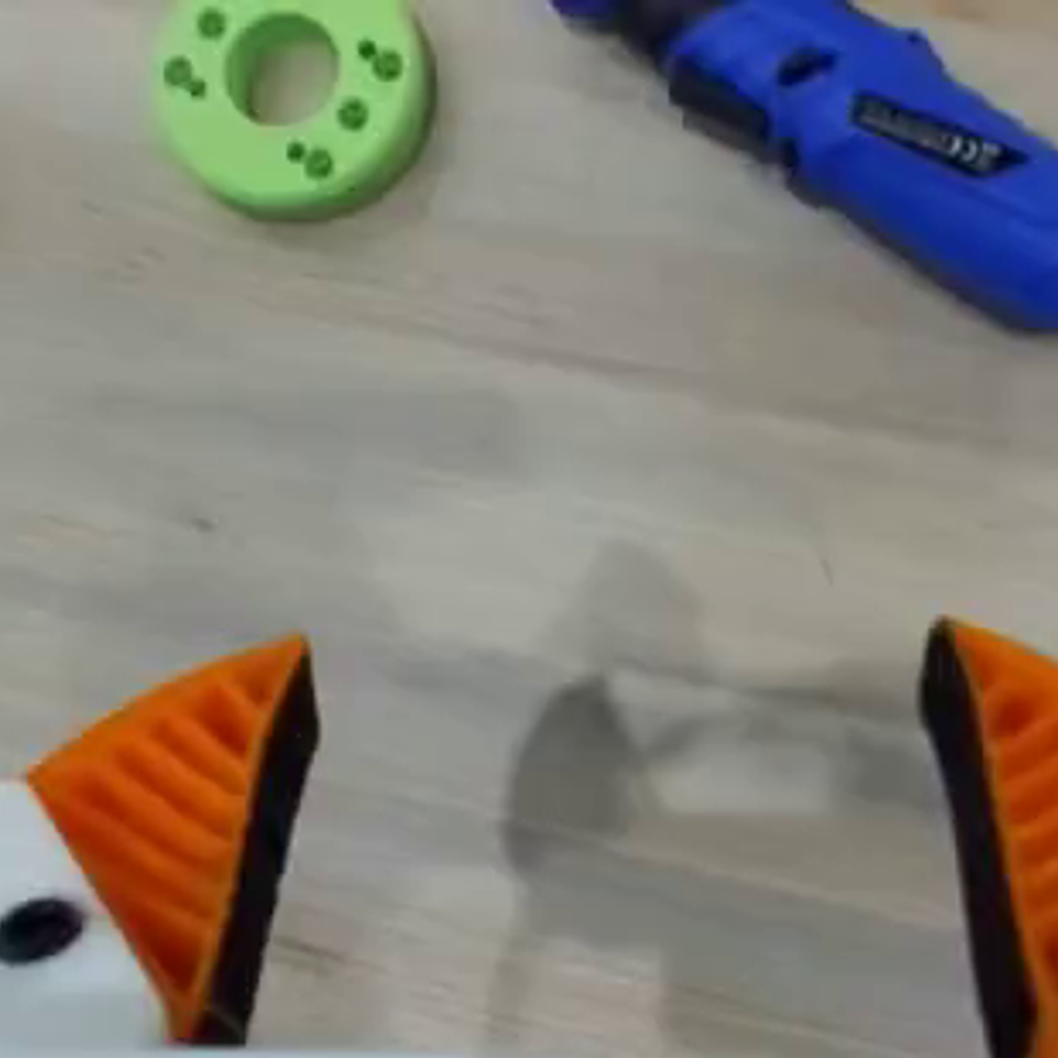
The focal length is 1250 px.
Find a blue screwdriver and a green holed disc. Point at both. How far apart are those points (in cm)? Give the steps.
Blue screwdriver: pixel (813, 83), depth ~ 36.9 cm
Green holed disc: pixel (305, 168), depth ~ 40.1 cm
Difference across the image ~ 15.8 cm
Depth difference = 40.1 - 36.9 = 3.2 cm
Distance = sqrt(difference across the image**2 + depth difference**2) = sqrt(15.8**2 + 3.2**2) = 16.1 cm
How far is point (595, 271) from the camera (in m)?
0.408
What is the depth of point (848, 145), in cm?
36.9
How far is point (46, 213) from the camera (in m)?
0.427
